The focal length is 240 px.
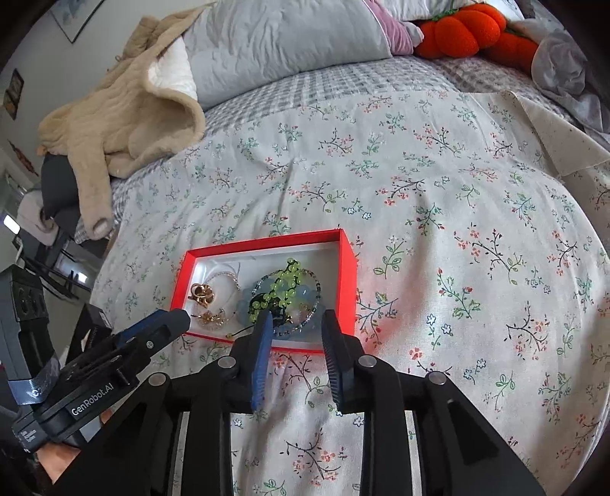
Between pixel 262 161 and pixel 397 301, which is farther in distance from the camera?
pixel 262 161

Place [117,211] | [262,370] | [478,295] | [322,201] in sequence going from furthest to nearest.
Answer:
[117,211]
[322,201]
[478,295]
[262,370]

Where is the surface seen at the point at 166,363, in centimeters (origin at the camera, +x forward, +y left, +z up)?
(25.5, 17.7, -14.0)

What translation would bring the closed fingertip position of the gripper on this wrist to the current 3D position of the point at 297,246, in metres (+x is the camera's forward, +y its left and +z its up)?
(0.076, 0.002, 0.047)

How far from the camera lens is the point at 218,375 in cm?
6.7

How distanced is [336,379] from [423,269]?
158 millimetres

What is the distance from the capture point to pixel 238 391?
0.063m

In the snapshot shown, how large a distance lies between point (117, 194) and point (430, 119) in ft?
3.214

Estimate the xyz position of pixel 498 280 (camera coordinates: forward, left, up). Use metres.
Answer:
(0.157, -0.184, -0.021)

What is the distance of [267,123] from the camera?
0.382m

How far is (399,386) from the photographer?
0.061 meters

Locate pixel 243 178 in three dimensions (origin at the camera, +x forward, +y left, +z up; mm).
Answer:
(403, 100, 145)

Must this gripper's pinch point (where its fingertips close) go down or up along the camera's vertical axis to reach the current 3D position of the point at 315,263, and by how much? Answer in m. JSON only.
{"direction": "up", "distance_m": 0.032}

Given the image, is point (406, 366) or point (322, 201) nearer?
point (406, 366)

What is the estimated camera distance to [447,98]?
0.266m

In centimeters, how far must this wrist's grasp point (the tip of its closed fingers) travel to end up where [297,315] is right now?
4.7

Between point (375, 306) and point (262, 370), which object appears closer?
point (262, 370)

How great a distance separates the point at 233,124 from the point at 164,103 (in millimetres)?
439

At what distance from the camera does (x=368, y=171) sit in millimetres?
290

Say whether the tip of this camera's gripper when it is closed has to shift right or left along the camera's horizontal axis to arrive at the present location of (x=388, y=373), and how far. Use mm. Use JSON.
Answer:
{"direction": "right", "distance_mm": 29}

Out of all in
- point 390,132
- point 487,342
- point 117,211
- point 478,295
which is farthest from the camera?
point 117,211

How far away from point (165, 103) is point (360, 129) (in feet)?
2.243

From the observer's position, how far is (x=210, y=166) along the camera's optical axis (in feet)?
1.427

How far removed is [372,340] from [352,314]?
2.9 cm

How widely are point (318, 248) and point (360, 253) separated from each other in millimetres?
55

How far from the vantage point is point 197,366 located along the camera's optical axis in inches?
9.41

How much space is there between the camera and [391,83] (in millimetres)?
324
